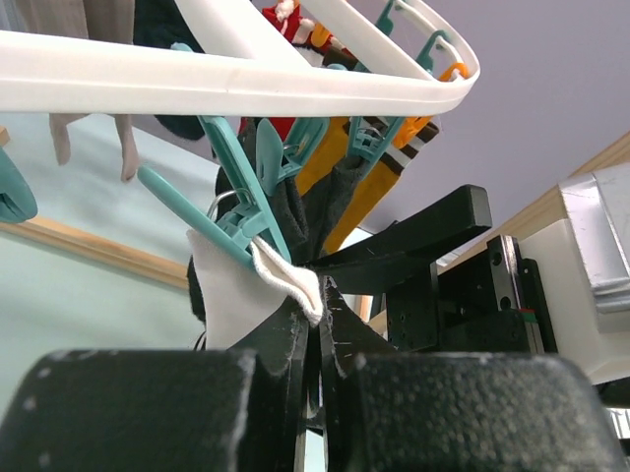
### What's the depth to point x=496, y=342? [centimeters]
Roughly 16 cm

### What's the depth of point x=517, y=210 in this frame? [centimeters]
Roughly 69 cm

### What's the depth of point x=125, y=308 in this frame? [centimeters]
Roughly 51 cm

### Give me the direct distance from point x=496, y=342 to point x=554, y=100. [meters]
Roughly 0.50 m

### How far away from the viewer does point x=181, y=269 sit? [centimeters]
Roughly 55 cm

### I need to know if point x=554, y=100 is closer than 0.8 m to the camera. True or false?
True

